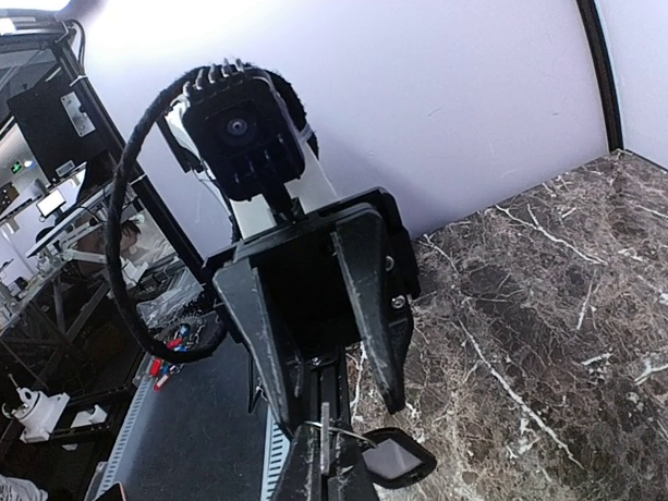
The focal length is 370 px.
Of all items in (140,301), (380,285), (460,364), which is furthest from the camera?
(140,301)

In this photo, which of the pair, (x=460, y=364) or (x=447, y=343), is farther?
(x=447, y=343)

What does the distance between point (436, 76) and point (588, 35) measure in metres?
0.383

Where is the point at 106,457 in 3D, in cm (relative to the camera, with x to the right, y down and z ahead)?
(-44.7, 41.2, 56.4)

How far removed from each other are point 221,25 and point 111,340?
297.2 cm

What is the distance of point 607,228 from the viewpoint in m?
0.504

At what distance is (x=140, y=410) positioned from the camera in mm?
653

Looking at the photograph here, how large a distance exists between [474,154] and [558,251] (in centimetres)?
28.6

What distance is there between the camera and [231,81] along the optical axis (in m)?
0.118

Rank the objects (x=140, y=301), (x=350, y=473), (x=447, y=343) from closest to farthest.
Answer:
(x=350, y=473) < (x=447, y=343) < (x=140, y=301)

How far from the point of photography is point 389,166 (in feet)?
2.377

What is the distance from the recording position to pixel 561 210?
598mm

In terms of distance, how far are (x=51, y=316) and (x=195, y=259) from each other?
10.720 feet

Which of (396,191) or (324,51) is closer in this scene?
(324,51)

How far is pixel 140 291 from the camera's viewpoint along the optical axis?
1224 millimetres

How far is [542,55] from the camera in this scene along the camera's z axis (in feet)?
2.027

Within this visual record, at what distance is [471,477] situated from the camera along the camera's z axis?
32.4 cm

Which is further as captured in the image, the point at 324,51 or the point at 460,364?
the point at 324,51

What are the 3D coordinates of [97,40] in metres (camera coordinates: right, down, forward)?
(-0.466, -0.418, 0.556)

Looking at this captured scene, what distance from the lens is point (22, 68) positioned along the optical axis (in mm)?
499

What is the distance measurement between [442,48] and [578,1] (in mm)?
347

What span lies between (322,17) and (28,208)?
407.8 cm

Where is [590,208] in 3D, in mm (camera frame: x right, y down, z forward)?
(461, -75, 562)
